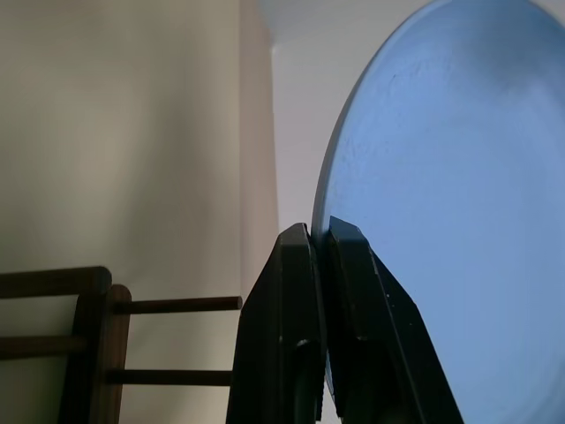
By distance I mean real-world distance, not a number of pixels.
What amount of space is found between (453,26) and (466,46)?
14 millimetres

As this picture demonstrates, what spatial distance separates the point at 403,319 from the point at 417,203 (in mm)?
74

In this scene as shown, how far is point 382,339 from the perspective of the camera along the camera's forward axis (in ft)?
0.199

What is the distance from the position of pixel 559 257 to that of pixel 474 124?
83 millimetres

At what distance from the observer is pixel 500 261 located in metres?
0.152

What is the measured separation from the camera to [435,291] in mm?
132

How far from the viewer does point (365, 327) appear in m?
0.062

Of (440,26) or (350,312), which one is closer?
(350,312)

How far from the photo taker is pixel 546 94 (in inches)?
6.35

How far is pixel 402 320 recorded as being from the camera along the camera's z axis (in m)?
0.065

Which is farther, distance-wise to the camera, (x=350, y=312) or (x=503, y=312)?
(x=503, y=312)

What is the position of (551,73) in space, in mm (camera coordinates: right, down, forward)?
(124, -62, 156)

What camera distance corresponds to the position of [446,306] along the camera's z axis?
0.441 ft

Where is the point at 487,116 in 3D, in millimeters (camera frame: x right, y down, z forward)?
(92, -42, 152)

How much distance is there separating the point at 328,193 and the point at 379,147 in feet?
0.149

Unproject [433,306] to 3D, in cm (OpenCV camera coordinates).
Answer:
(5.8, 3.6, 13.0)

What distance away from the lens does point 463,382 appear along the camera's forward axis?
0.135 metres

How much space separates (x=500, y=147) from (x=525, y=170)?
0.021 m

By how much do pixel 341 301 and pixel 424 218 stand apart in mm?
79

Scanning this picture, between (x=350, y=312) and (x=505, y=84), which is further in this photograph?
(x=505, y=84)

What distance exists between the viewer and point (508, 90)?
0.507 feet
